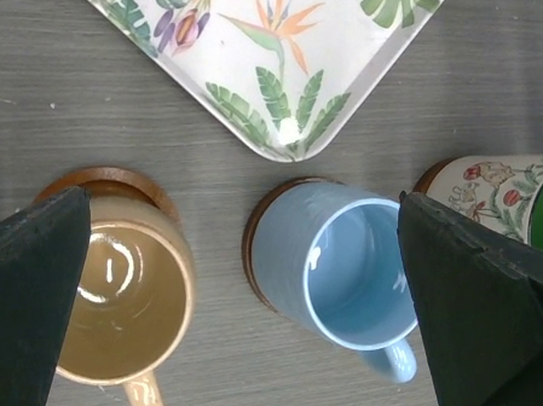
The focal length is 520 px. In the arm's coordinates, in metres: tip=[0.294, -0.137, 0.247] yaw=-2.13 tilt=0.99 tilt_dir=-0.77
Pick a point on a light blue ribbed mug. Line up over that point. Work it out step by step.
Light blue ribbed mug: at (321, 226)
Spot straight below the gripper: (149, 191)
Error right in the image ≈ 0.089 m
Error up in the image ≈ -0.020 m
Image right, in the arm's axes = (cos(yaw), sin(yaw)) = (cos(-2.13), sin(-2.13)) = (-0.531, -0.848)
Image up, in the arm's axes = (-sin(yaw), cos(yaw)) = (0.848, -0.531)
Move = error right × image right + error up × image up = 0.089 × (-0.531, -0.848) + (-0.020) × (0.848, -0.531) = (-0.064, -0.065) m
Goal = tip + move = (0.294, -0.137) + (-0.064, -0.065) = (0.230, -0.202) m
Distance to move = √((-0.064)² + (-0.065)²) = 0.091 m
Lined up before the move (within 0.02 m)? 0.091 ≥ 0.02, so no
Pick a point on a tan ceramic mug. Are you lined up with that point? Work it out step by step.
Tan ceramic mug: at (136, 291)
Spot straight below the gripper: (149, 191)
Error right in the image ≈ -0.010 m
Error up in the image ≈ -0.063 m
Image right, in the arm's axes = (cos(yaw), sin(yaw)) = (cos(-2.13), sin(-2.13)) = (-0.531, -0.848)
Image up, in the arm's axes = (-sin(yaw), cos(yaw)) = (0.848, -0.531)
Move = error right × image right + error up × image up = -0.010 × (-0.531, -0.848) + (-0.063) × (0.848, -0.531) = (-0.048, 0.042) m
Goal = tip + move = (0.294, -0.137) + (-0.048, 0.042) = (0.246, -0.095) m
Distance to move = √((-0.048)² + 0.042²) = 0.064 m
Lined up (within 0.02 m)? 0.064 ≥ 0.02, so no
